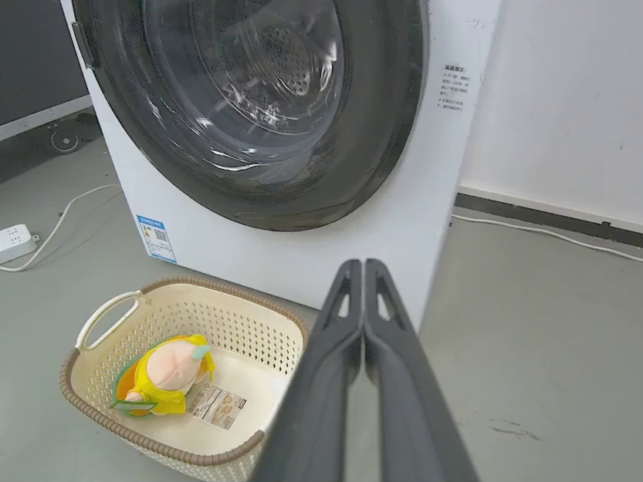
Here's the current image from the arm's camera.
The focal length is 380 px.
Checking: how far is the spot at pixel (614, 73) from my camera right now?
About 75 cm.

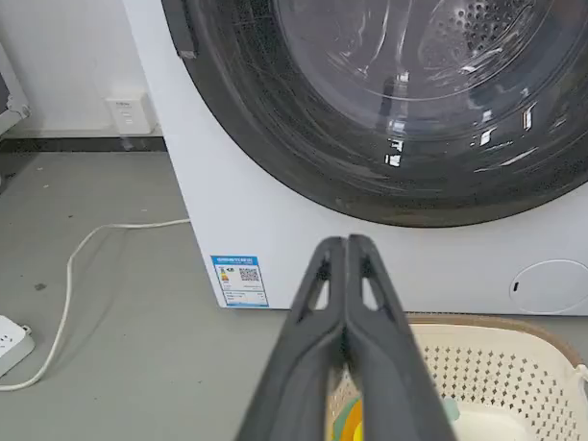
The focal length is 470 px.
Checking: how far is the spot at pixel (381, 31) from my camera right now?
About 50 cm.

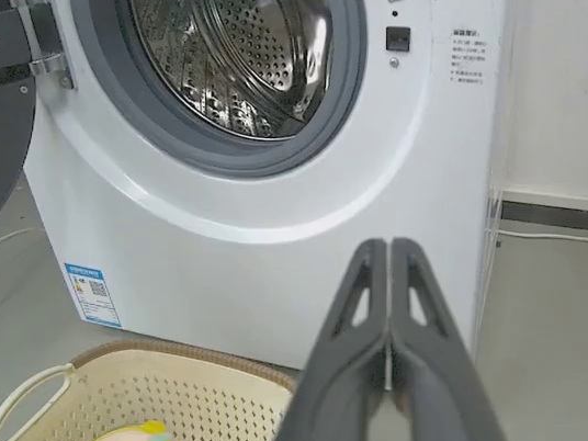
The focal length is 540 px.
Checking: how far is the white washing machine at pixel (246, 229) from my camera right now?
About 68 cm.

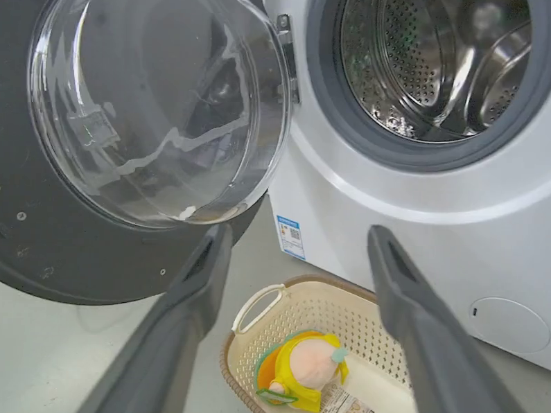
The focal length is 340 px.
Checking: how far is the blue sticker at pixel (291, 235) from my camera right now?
About 80 cm.

